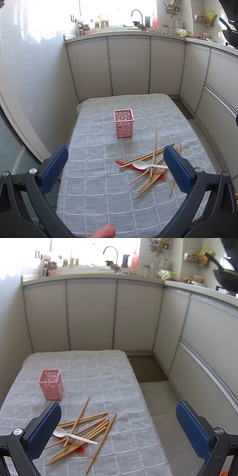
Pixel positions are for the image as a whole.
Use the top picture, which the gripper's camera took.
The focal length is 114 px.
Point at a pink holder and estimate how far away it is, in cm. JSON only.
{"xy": [124, 125], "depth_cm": 43.1}
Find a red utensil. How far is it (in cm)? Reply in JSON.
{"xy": [139, 169], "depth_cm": 34.6}
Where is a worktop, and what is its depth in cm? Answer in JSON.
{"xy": [102, 197], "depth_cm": 27.6}
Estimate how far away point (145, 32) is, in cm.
78.2
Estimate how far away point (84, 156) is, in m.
0.40
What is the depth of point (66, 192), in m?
0.28
